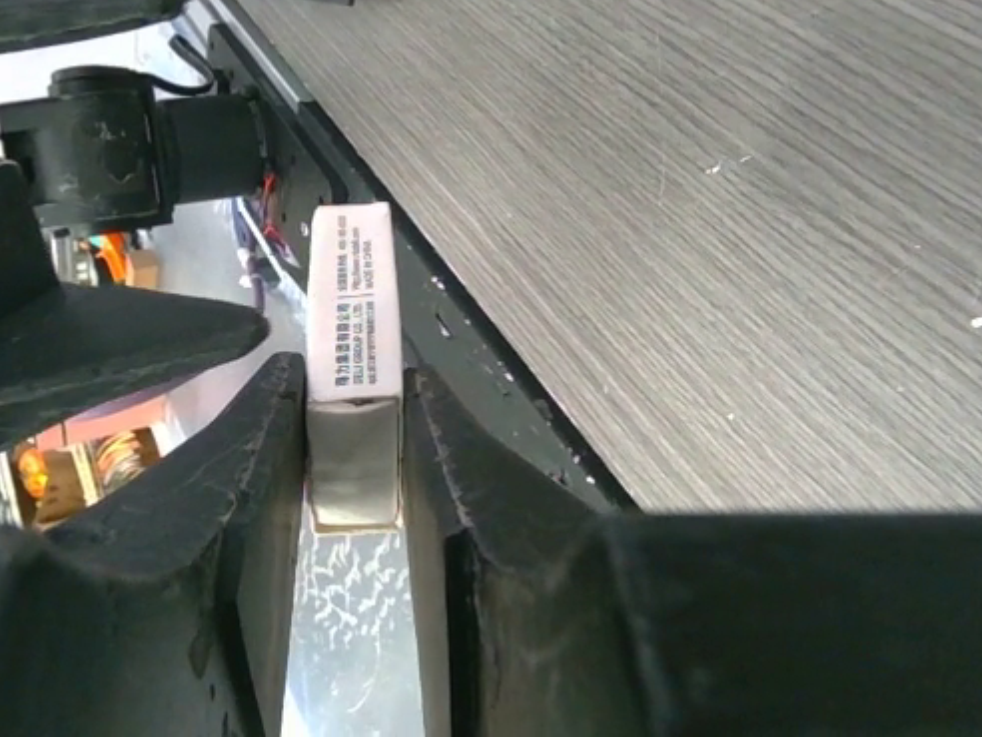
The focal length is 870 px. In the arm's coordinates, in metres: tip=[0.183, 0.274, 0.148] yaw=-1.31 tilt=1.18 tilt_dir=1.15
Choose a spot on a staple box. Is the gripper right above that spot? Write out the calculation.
Staple box: at (352, 280)
Where the gripper would land: (848, 276)
Error right in the picture ~ -0.004 m
Error up in the picture ~ 0.015 m
Picture right, in the arm's axes = (cos(yaw), sin(yaw)) = (cos(-1.31), sin(-1.31)) = (0.258, -0.966)
Picture up, in the arm's axes = (-sin(yaw), cos(yaw)) = (0.966, 0.258)
Move = error right * picture right + error up * picture up = -0.004 * (0.258, -0.966) + 0.015 * (0.966, 0.258) = (0.013, 0.008) m
New position = tip + move = (0.183, 0.274) + (0.013, 0.008) = (0.196, 0.282) m
Length of the move = sqrt(0.013**2 + 0.008**2) = 0.015 m
Lined up (within 0.02 m)? 0.015 < 0.02, so yes
